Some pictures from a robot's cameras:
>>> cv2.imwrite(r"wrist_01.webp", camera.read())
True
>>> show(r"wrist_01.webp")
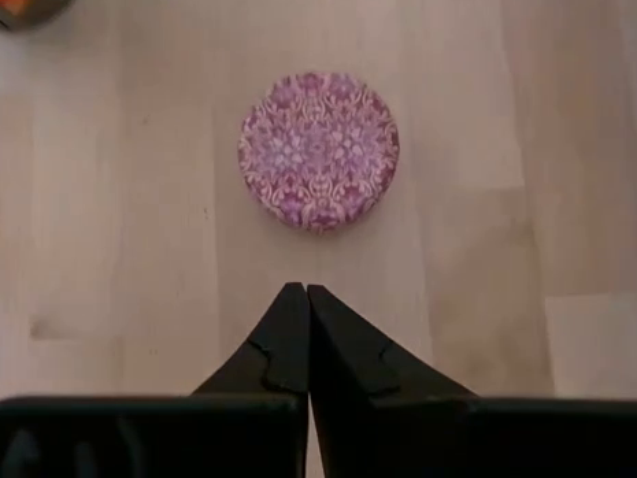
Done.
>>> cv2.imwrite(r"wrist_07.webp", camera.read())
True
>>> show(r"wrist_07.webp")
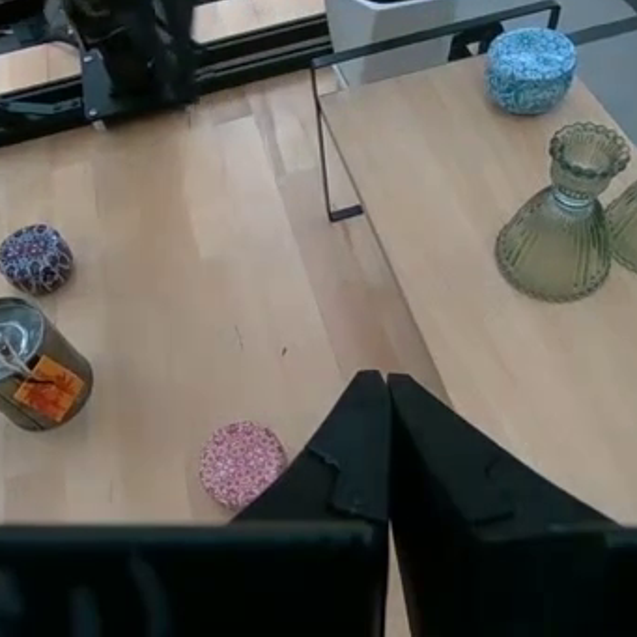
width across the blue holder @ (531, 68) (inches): 2.3
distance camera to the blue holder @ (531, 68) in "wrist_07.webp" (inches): 16.6
